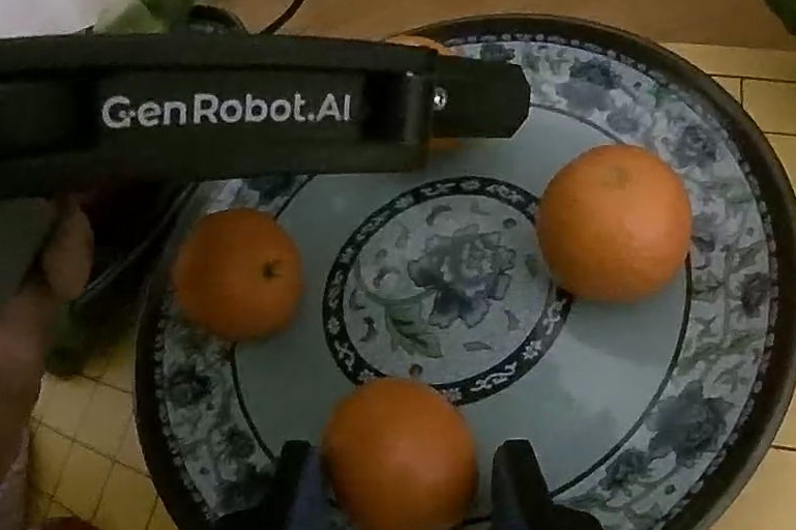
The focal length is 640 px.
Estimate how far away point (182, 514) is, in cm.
14.1
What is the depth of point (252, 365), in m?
0.17
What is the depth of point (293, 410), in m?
0.16
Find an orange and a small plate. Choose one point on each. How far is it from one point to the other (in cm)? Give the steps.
Orange: pixel (614, 219), depth ≈ 12.4 cm
Small plate: pixel (648, 411), depth ≈ 12.9 cm
Gap across the image ≈ 4.2 cm
Depth gap = 12.9 − 12.4 = 0.5 cm
Total distance = √(gap across the image² + depth gap²) = √(4.2² + 0.5²) = 4.2 cm
